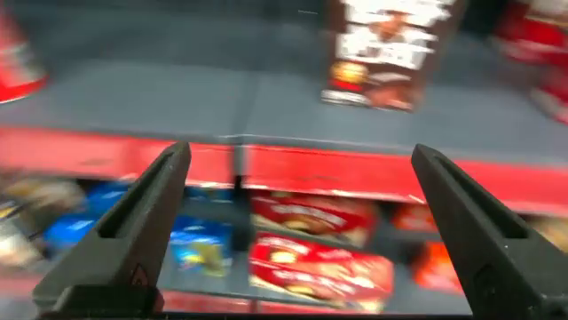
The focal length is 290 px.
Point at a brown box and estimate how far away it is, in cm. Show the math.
Position in the image: (391, 32)
Opposite edges: (331, 46), (438, 55)
Apparent span = √((438 - 331)² + (55 - 46)²) = 107 px
True span ≈ 9.2 cm
Depth = focal length × true span / apparent span = 290 × 9.2 / 107 = 24.9 cm
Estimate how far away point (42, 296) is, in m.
0.06
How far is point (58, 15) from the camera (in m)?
0.45
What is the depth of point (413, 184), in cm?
26.6
